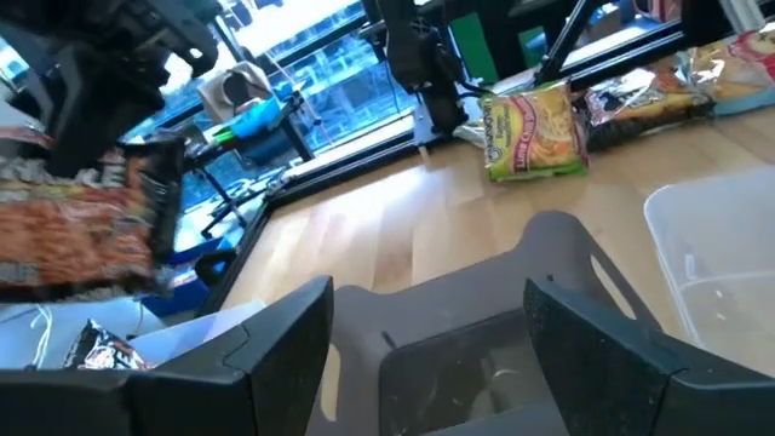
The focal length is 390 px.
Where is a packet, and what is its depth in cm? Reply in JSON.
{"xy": [537, 149], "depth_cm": 43.8}
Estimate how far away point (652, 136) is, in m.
0.425
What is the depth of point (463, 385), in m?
0.296
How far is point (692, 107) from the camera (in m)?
0.395
